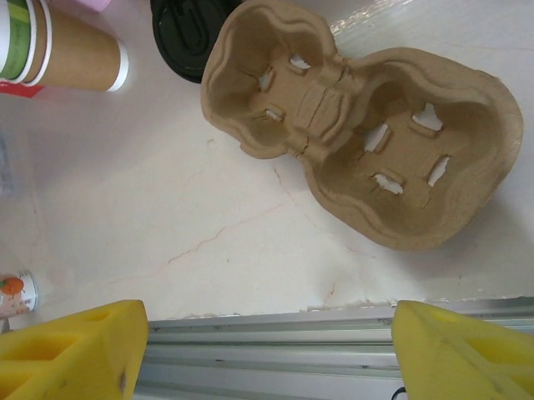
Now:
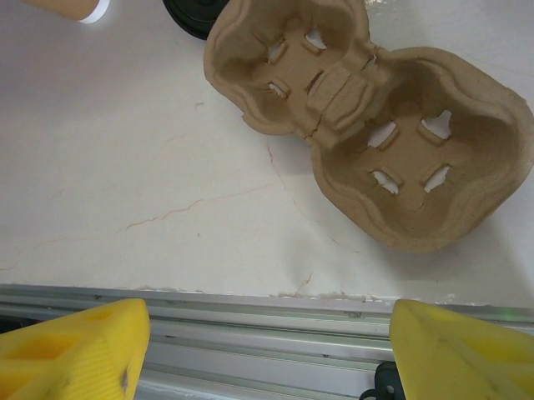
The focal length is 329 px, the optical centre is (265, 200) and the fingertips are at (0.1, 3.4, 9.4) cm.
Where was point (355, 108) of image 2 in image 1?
[336, 119]
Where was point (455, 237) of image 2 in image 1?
[455, 229]
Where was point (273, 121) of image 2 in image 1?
[267, 145]
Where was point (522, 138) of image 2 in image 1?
[503, 117]
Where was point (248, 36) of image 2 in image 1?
[236, 73]
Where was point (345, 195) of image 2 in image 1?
[342, 204]
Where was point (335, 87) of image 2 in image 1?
[314, 103]
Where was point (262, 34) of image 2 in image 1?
[249, 68]
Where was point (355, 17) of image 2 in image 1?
[320, 36]
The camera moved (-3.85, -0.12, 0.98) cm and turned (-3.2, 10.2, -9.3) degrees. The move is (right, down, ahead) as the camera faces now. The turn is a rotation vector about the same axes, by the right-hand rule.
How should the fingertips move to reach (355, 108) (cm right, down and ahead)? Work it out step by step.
In image 1: (336, 119)
Lens distortion: small
With the camera's turn undone = (336, 119) rotated by (3.2, -10.2, 9.3) degrees = (291, 109)
Shift in x = 291 - 355 = -64 px
Pixels from centre = 291 - 265 = 26 px
Depth = (focal length * move right - pixels from centre * move ahead) / shift = (329 * (-3.85) - 26 * 0.98) / (-64) = (-1266.65 - 25.48) / (-64) = -1292.13 / (-64) = 20.2 cm
Right of the camera = (x - centre x) * depth / focal length = (355 - 265) * 20.2 / 329 = 5.5 cm
Down from the camera = (y - centre y) * depth / focal length = (108 - 200) * 20.2 / 329 = -5.6 cm
From the fingertips = (right, down, depth) - fingertips = (5.5, -5.6, 20.2) - (0.1, 3.4, 9.4) = (5.4, -9.0, 10.8) cm
Is that point where the fingertips would close? no
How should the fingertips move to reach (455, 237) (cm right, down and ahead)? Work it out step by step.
In image 1: (455, 229)
Lens distortion: small
With the camera's turn undone = (455, 229) rotated by (3.2, -10.2, 9.3) degrees = (378, 232)
Shift in x = 378 - 455 = -77 px
Pixels from centre = 378 - 265 = 113 px
Depth = (focal length * move right - pixels from centre * move ahead) / shift = (329 * (-3.85) - 113 * 0.98) / (-77) = (-1266.65 - 110.74) / (-77) = -1377.39 / (-77) = 17.9 cm
Right of the camera: about 10.5 cm
Down from the camera: about 2.0 cm
From the fingertips = (right, down, depth) - fingertips = (10.5, 2.0, 17.9) - (0.1, 3.4, 9.4) = (10.4, -1.4, 8.5) cm
Is that point where the fingertips would close? no
